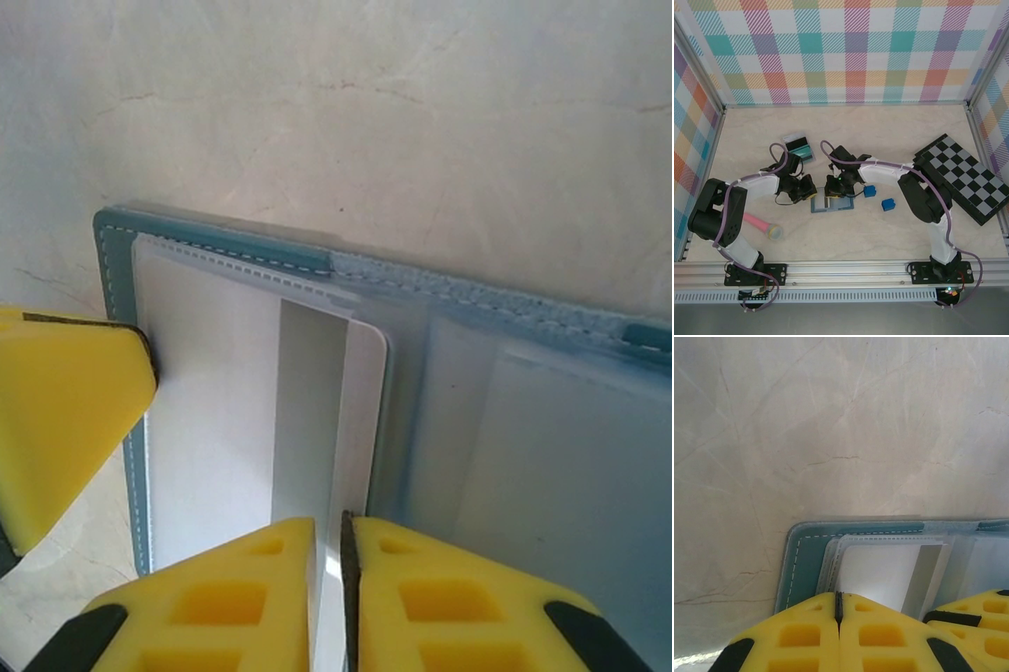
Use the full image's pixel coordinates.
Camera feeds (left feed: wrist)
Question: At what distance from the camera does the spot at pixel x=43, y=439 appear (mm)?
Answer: 85 mm.

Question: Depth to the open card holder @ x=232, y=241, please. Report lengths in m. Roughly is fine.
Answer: 0.10 m.

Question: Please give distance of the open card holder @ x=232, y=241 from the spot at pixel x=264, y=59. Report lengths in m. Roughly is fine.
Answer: 0.03 m.

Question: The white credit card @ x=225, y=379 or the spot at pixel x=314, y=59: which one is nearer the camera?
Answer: The spot at pixel x=314, y=59.

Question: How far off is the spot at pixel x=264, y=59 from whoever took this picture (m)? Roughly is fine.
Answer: 0.08 m.

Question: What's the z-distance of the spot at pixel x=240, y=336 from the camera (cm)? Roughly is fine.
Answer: 10 cm.

